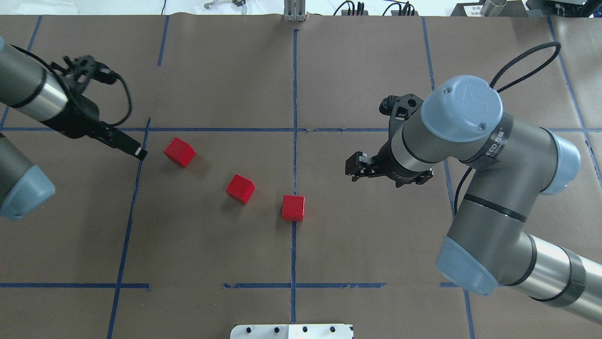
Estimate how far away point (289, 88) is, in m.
0.943
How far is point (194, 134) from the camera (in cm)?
89.1
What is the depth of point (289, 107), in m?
0.927
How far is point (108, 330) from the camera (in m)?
0.716
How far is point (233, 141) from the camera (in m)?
0.888
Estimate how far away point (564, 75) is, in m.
0.974
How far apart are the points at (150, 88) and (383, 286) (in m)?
0.816
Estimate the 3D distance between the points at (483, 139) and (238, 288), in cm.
60.1
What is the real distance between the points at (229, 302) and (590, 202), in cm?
92.5
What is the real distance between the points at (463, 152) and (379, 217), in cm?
43.8
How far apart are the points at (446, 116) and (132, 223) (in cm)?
74.5
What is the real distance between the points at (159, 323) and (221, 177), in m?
0.358
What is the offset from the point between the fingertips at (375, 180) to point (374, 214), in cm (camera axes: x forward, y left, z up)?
14.8, -2.9, -9.0
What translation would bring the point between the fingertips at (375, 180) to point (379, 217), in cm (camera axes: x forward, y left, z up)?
14.5, -4.2, -9.8
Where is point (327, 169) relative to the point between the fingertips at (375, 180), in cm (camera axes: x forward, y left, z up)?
19.1, 8.4, 2.1
